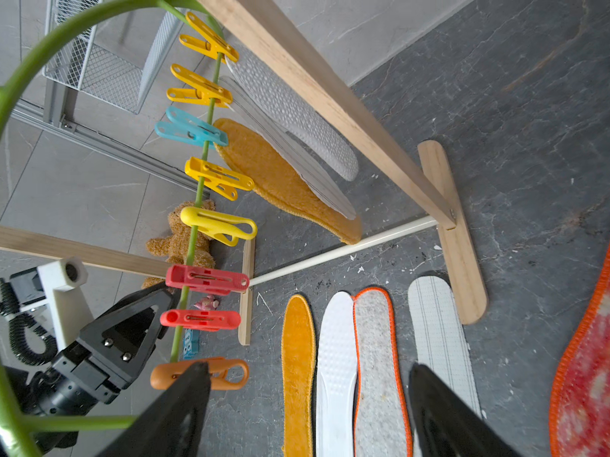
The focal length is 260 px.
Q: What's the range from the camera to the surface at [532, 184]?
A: 26.1 cm
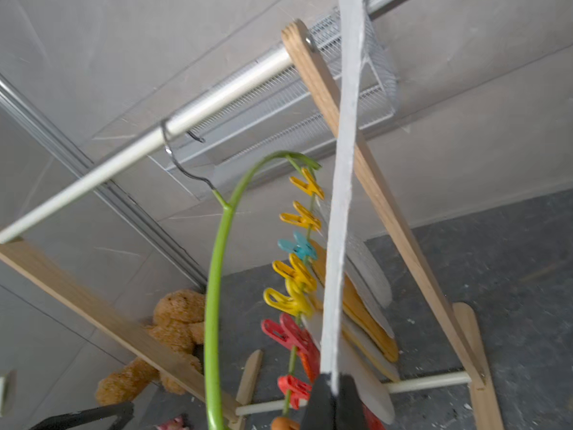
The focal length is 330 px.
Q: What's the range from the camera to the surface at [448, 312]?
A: 32.6 cm
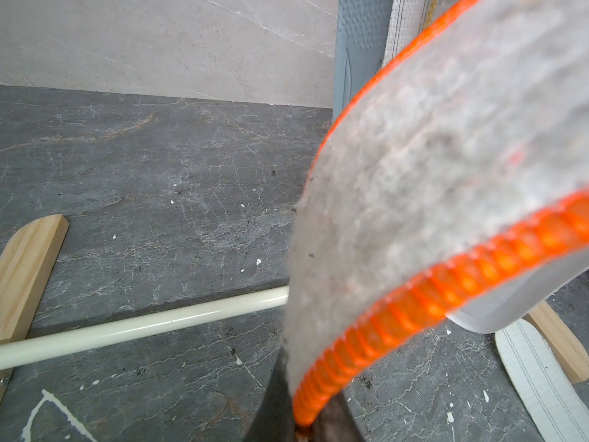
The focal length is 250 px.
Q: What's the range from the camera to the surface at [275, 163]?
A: 32.8 cm
